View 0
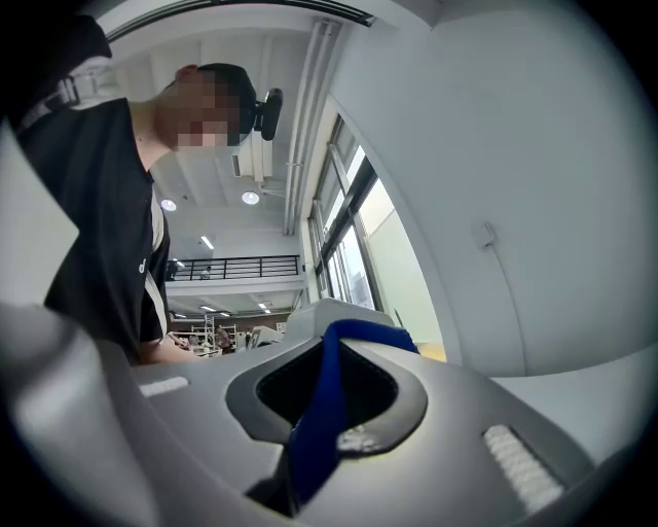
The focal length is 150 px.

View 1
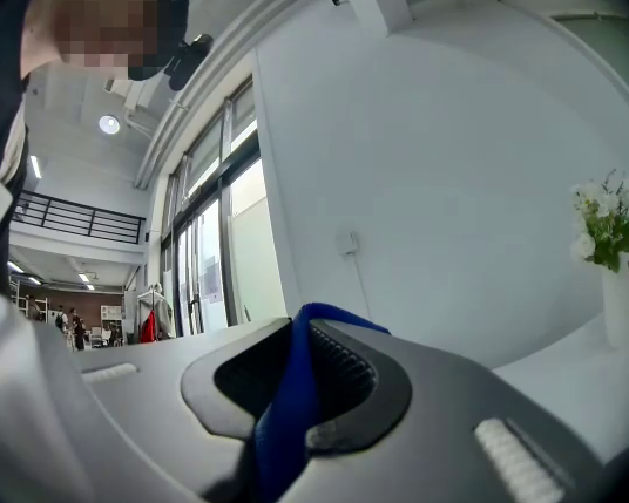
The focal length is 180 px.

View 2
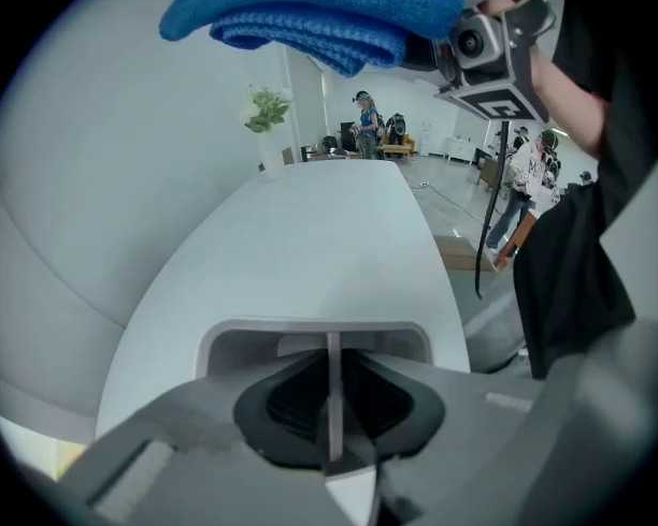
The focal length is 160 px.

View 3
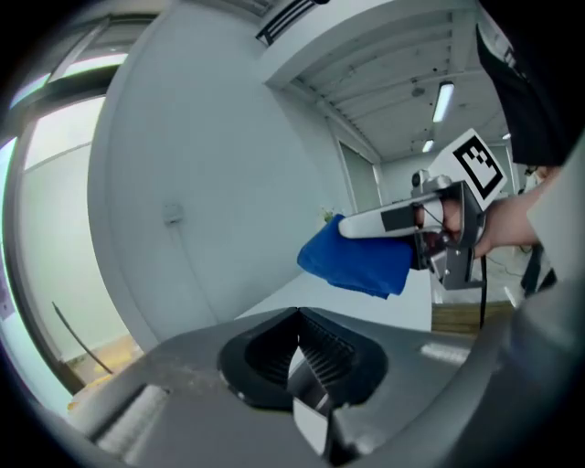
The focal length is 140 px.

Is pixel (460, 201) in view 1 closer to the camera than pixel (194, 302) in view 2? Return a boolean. false
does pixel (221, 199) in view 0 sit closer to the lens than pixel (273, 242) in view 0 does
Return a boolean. true
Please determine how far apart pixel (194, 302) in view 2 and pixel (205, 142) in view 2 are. approximately 2.2 feet
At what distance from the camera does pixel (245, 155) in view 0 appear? approximately 10.4 feet
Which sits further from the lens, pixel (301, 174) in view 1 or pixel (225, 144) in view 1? pixel (225, 144) in view 1
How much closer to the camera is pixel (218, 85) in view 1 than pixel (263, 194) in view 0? 8.8 feet
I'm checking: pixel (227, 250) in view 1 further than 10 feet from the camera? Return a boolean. false
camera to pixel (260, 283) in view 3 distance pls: approximately 2.5 feet
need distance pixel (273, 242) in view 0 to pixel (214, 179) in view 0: approximately 9.2 feet
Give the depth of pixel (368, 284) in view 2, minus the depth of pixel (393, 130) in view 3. -6.5 feet
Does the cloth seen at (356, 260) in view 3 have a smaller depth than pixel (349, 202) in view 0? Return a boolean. true
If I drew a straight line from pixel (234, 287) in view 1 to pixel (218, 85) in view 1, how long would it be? approximately 10.4 feet
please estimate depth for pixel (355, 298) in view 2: approximately 0.7 feet
